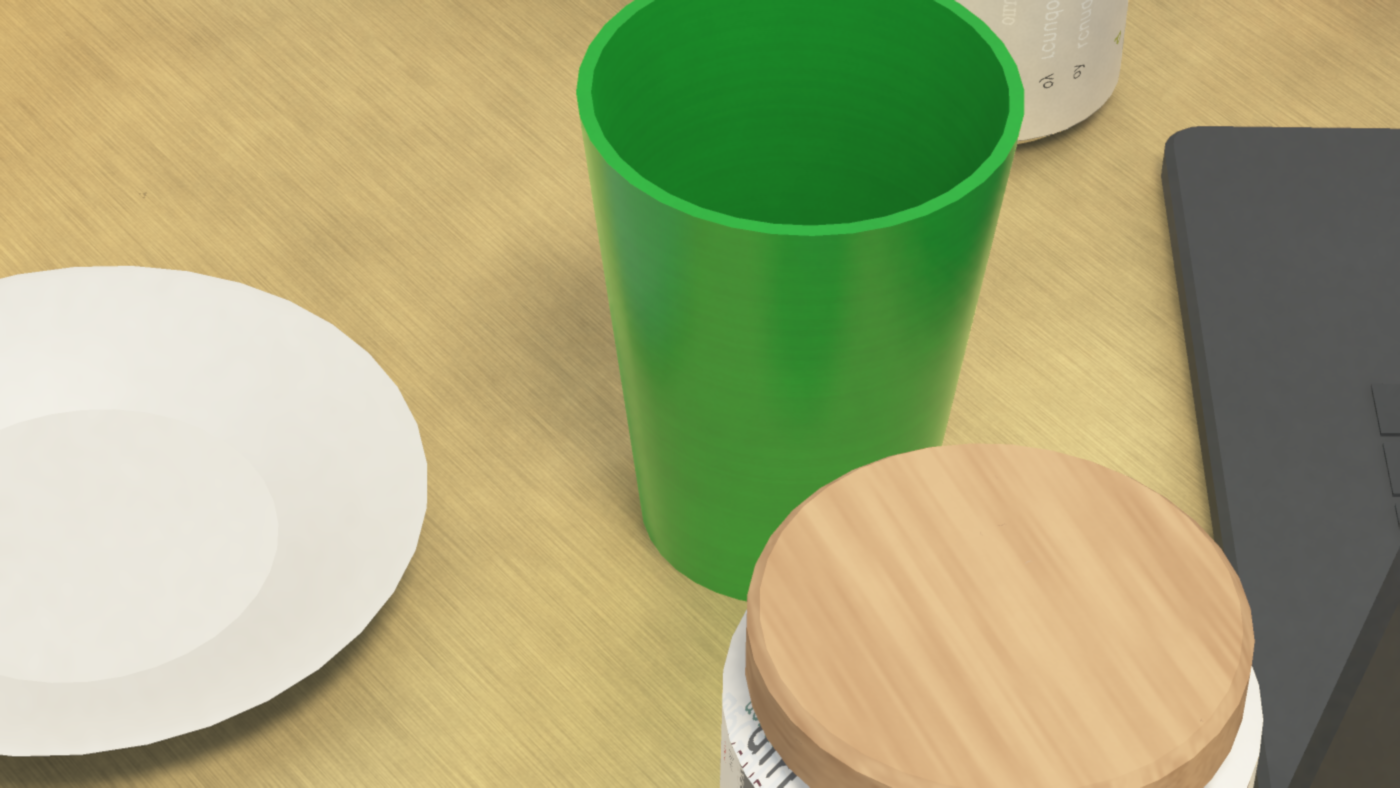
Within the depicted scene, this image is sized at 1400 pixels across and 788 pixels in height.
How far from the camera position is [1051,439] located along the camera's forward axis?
0.809 meters

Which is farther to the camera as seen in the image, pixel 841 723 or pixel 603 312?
pixel 603 312

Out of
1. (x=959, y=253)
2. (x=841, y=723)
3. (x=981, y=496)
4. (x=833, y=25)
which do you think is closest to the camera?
(x=841, y=723)

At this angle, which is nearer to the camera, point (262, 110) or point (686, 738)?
point (686, 738)

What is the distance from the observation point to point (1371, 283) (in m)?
0.832

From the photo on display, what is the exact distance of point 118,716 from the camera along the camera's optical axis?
72.5 centimetres

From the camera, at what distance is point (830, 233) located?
26.90 inches

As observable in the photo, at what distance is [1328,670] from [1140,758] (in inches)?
7.92

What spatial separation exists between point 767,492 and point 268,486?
118mm

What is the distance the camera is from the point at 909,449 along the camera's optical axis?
0.745 metres

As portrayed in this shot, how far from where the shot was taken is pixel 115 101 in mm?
893

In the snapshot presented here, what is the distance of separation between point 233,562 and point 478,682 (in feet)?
0.202

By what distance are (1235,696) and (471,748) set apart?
0.221m

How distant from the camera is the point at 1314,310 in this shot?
2.706 ft

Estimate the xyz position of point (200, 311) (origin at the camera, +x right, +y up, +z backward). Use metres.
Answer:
(-0.112, 0.019, -0.813)

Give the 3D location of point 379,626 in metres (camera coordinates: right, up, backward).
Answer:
(-0.068, -0.049, -0.764)

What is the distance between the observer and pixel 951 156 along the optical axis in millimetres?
750

